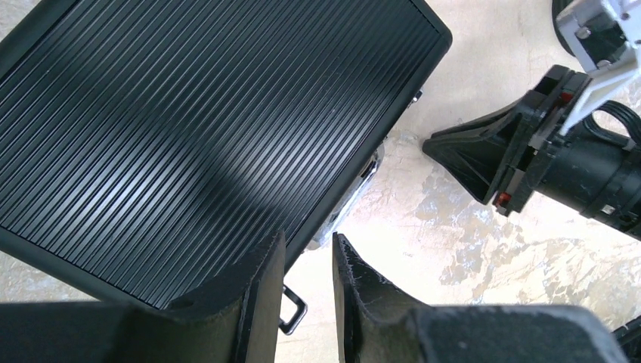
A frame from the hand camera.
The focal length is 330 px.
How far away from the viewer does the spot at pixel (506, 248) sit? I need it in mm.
382 mm

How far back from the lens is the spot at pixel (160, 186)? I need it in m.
0.193 m

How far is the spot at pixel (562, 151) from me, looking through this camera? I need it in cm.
21.3 cm

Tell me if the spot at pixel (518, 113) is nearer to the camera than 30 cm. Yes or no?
yes

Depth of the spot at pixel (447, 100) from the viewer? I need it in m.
0.334 m

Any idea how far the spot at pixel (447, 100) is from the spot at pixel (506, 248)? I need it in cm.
19.1 cm

